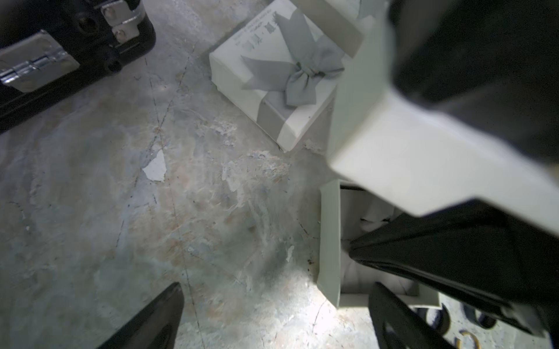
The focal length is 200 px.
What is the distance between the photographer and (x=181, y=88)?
15.3 cm

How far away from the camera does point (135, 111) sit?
0.144 metres

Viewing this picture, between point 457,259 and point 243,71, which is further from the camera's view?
point 243,71

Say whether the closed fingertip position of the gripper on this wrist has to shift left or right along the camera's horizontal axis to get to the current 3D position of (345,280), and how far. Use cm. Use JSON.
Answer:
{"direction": "right", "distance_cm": 4.8}

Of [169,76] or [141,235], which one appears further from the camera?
[169,76]

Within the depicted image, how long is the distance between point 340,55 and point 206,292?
17.8cm

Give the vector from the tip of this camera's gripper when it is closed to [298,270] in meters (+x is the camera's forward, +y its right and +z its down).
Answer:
(0.049, 0.017, 0.013)

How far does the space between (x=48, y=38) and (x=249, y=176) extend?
129 millimetres

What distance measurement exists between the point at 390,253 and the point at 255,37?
0.478 feet

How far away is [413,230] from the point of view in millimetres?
95

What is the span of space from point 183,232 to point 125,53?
123 millimetres

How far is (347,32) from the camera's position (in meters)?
0.153

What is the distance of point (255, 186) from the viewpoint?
0.492 feet

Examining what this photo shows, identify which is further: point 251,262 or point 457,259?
point 251,262

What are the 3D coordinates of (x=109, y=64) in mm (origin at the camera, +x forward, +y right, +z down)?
(127, -108, -69)

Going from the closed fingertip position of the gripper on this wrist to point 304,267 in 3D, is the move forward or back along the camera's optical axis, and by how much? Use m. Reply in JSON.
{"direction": "forward", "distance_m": 0.050}

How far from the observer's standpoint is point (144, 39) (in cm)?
13.8

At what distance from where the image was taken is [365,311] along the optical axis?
0.481 feet

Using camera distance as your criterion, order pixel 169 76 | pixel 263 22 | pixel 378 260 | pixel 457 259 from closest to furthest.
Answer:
pixel 457 259 < pixel 378 260 < pixel 263 22 < pixel 169 76

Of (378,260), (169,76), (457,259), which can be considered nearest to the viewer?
(457,259)

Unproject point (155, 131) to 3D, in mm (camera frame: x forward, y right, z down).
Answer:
(144, -89, -32)

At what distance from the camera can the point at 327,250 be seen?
0.136 m

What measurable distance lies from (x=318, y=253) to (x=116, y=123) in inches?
6.81

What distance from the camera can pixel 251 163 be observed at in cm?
15.3

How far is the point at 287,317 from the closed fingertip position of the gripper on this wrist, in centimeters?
5.9

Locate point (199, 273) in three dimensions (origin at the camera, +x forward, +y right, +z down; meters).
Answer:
(0.133, -0.052, 0.061)

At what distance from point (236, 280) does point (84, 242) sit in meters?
0.100
